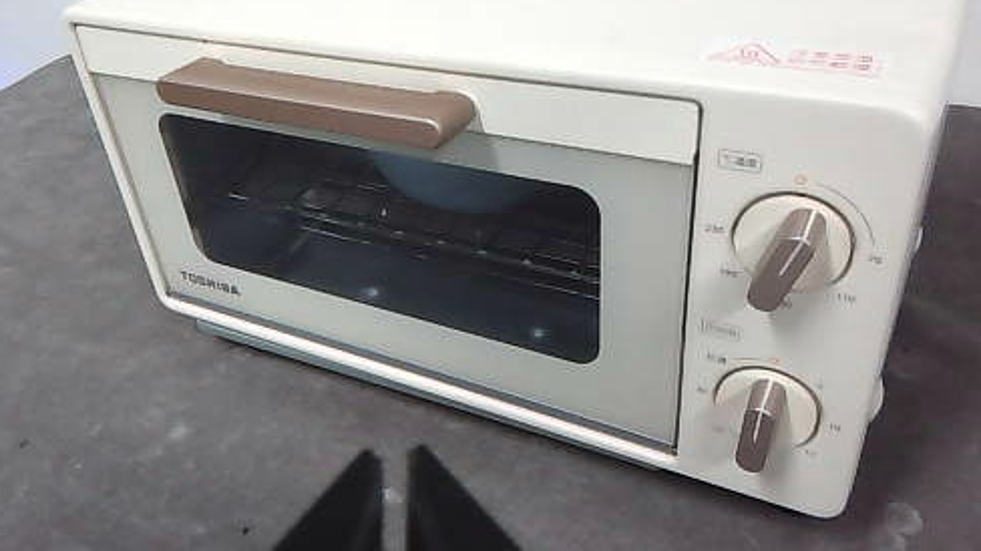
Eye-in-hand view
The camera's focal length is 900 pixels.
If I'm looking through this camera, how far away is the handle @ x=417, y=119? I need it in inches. ~12.6 in
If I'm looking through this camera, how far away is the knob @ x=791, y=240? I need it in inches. ~10.9 in
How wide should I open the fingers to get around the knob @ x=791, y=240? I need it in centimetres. ~3.3 cm
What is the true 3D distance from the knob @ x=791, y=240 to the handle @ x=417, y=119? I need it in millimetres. ~128 mm
